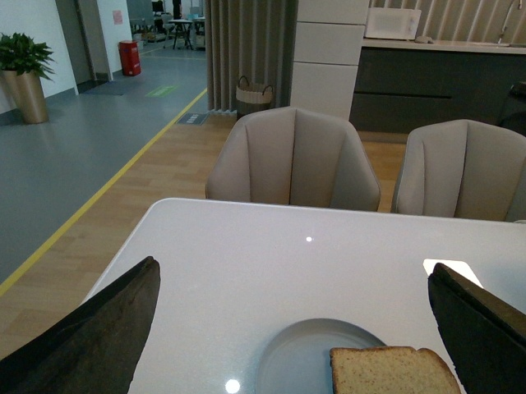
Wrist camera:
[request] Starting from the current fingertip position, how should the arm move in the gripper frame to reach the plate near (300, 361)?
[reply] 43 mm to the right, 342 mm down, 199 mm forward
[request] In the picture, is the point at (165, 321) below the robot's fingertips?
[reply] yes
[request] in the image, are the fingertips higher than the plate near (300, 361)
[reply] yes
